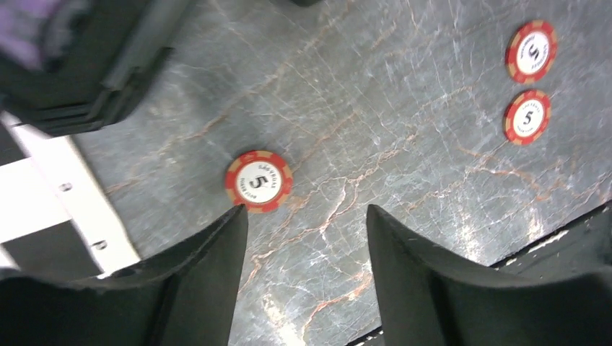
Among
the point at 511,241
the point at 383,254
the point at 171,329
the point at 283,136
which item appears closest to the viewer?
the point at 171,329

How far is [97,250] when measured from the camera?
0.579 ft

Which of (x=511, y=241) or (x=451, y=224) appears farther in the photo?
(x=511, y=241)

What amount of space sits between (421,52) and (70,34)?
174 millimetres

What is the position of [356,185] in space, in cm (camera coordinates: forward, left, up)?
(20.9, -3.1, -0.8)

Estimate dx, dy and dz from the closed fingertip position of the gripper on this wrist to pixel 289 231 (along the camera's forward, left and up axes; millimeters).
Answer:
(57, 12, -19)

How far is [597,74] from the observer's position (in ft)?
0.760

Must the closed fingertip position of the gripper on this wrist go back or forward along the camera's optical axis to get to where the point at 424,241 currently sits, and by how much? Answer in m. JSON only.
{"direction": "back", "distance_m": 0.050}

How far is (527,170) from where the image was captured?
243 mm

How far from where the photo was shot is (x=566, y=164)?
0.827 ft

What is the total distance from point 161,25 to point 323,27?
0.092m

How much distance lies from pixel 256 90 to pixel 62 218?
4.95 inches

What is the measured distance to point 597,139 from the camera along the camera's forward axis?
252 millimetres

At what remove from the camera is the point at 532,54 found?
20.9 centimetres

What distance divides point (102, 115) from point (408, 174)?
7.00 inches

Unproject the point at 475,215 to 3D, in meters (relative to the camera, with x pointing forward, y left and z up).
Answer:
(0.244, -0.130, -0.032)

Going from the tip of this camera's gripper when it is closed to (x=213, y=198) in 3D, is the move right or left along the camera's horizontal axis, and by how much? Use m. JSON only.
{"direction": "left", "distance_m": 0.056}

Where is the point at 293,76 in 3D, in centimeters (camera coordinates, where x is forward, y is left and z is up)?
(17.6, 1.0, 5.5)

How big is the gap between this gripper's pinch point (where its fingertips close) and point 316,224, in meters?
0.063

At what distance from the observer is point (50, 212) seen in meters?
0.164

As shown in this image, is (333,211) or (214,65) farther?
(333,211)

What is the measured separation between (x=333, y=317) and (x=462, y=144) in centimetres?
16.0

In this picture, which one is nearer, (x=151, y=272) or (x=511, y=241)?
(x=151, y=272)

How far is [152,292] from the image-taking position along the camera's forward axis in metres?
0.060

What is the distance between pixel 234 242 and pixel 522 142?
222 mm

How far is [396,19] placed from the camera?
0.594 feet

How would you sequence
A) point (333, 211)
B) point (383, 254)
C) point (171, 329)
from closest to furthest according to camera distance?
point (171, 329) → point (383, 254) → point (333, 211)
